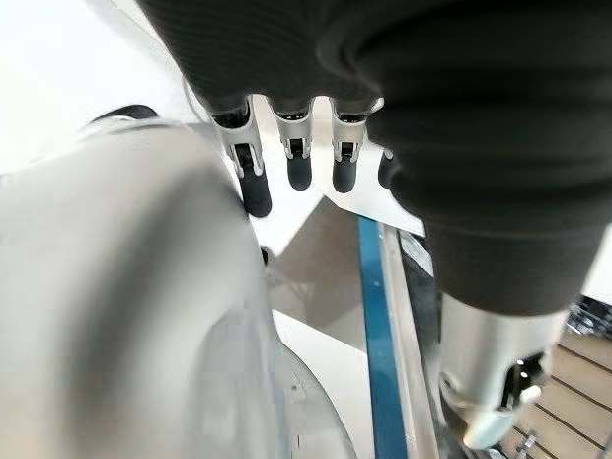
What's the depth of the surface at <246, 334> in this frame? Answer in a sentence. The surface at <246, 334> is at a depth of 127 mm.
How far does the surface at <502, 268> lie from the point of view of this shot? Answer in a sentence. The surface at <502, 268> has a depth from the camera of 64 mm.
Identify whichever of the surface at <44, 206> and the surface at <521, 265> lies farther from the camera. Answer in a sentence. Of the two, the surface at <44, 206> and the surface at <521, 265>, the farther is the surface at <44, 206>.
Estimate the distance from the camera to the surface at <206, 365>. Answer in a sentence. The distance from the camera to the surface at <206, 365> is 105 mm.
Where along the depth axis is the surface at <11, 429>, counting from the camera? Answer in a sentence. The camera is separated from the surface at <11, 429> by 70 mm.
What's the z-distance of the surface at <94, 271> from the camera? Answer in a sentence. The surface at <94, 271> has a depth from the camera of 96 mm.
